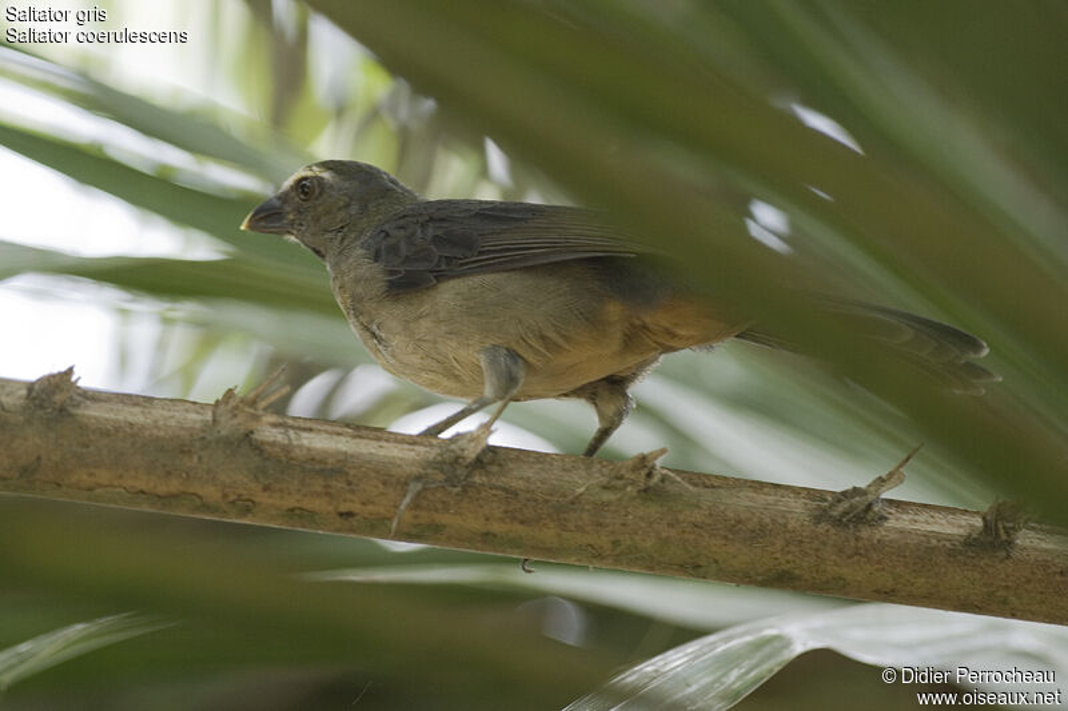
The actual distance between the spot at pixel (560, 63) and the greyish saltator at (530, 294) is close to 0.230 m.
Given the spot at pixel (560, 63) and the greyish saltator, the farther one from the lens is the greyish saltator.
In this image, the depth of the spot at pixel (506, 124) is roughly 0.240 m.
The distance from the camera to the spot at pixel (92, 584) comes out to 0.343 m.
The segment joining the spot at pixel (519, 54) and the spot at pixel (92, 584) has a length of 0.158 m.
